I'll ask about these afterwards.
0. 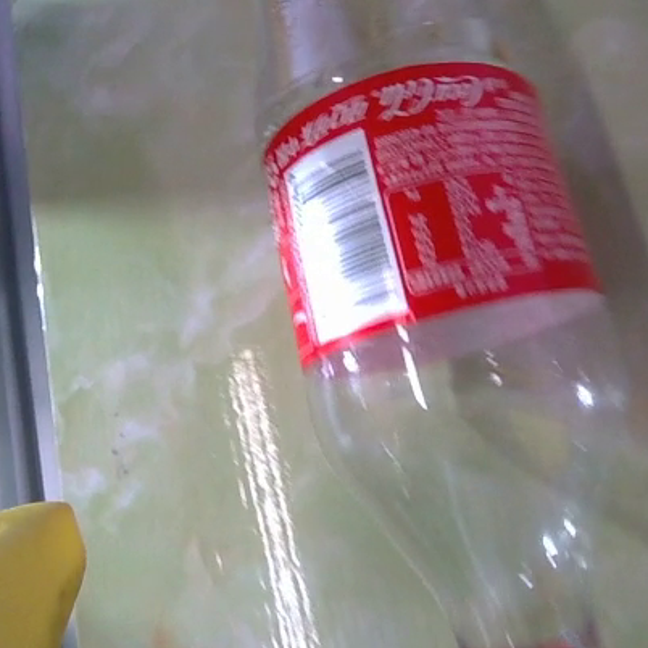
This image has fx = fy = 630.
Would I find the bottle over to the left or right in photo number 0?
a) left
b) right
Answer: b
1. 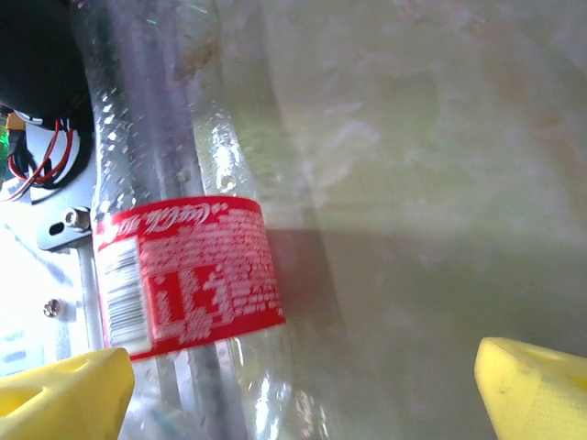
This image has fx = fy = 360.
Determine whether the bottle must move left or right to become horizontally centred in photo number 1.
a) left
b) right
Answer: b
